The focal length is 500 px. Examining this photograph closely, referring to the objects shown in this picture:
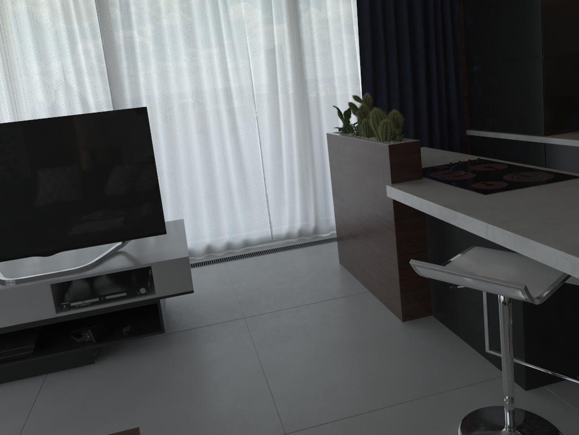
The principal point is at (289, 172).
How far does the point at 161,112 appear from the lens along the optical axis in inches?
156

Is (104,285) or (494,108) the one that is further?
(494,108)

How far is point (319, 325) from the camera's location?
276cm

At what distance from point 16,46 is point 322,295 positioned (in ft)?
9.39

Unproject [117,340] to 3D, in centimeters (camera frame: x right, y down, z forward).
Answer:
(-89, 86, 257)

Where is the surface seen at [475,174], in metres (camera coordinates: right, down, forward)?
(0.95, 0.01, 2.55)

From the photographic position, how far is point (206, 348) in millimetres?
2647

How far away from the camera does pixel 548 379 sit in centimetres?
203

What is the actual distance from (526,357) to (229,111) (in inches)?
109

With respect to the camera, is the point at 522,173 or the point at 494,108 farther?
the point at 494,108

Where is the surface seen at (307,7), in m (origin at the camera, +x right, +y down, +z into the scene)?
(0.15, -1.35, 4.09)

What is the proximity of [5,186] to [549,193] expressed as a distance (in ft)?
8.38

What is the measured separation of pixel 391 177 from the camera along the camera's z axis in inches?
101

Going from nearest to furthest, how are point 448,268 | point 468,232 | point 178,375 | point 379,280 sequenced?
point 448,268, point 468,232, point 178,375, point 379,280

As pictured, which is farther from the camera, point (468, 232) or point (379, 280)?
point (379, 280)

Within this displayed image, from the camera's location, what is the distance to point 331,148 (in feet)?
11.4

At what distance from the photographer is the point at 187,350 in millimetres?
2651

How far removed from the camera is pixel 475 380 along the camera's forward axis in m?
2.12

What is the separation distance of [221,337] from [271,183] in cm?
172

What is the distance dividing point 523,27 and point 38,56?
355 centimetres

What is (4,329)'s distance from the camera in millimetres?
2435

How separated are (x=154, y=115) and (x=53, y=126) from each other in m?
1.41

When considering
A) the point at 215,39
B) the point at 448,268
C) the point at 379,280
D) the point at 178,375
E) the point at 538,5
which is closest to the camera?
the point at 448,268
